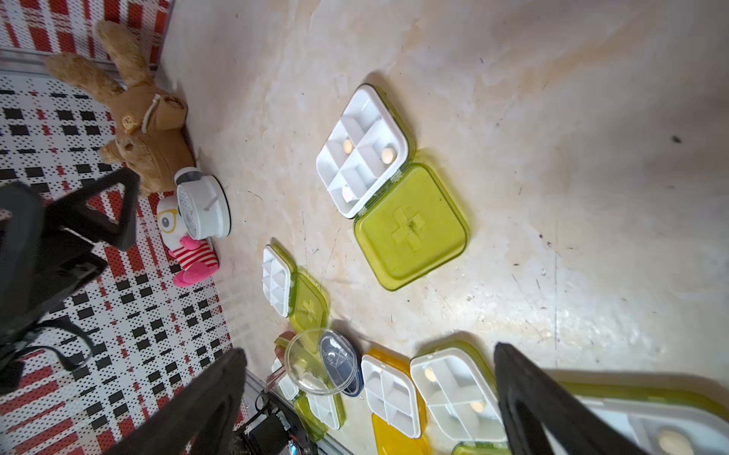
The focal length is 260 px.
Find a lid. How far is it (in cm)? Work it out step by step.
Location: (411, 232)
Edge pixels: (386, 190), (432, 269)
Apparent span = √((432 - 386)² + (269 - 190)²) = 91 px
Physical span ≈ 7.0 cm
Distance from the camera = focal length · physical span / apparent span = 260 · 7.0 / 91 = 20.0 cm
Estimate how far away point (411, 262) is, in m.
0.21
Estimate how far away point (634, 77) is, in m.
0.11
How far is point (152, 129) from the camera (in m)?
0.50
